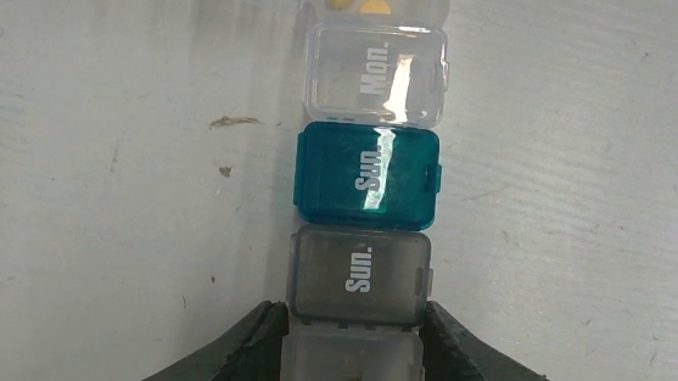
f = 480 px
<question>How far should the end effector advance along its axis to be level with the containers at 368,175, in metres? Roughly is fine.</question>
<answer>0.02</answer>
